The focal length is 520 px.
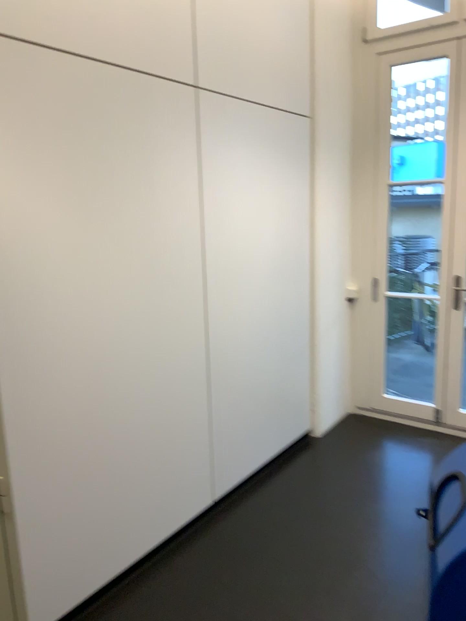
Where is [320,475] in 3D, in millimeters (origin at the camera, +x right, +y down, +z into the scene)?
(527, 1025, 3074)

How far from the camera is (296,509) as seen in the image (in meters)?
2.75

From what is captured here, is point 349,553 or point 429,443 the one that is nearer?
point 349,553

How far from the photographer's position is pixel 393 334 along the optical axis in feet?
14.0

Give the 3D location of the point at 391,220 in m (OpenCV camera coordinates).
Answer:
(1.38, -0.72, 4.49)

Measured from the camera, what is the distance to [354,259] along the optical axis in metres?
3.70

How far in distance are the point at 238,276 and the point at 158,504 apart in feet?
3.99

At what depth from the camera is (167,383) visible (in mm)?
2412

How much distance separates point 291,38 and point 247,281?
1.47 meters

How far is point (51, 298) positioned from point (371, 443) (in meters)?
2.48

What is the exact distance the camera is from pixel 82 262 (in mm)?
1937

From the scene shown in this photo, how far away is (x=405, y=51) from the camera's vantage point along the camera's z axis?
132 inches

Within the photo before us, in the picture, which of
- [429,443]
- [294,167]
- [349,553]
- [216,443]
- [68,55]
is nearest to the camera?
[68,55]

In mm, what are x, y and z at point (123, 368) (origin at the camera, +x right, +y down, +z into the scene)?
(-455, 274, 2170)

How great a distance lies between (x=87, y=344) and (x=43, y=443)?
1.28 feet

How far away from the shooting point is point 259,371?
3016mm

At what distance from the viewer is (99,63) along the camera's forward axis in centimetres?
193

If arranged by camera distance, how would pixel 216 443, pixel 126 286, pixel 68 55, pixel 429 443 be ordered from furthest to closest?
pixel 429 443 → pixel 216 443 → pixel 126 286 → pixel 68 55

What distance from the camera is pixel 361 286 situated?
12.3 ft

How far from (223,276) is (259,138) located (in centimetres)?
82

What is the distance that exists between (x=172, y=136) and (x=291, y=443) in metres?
2.06

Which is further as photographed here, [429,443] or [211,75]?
[429,443]
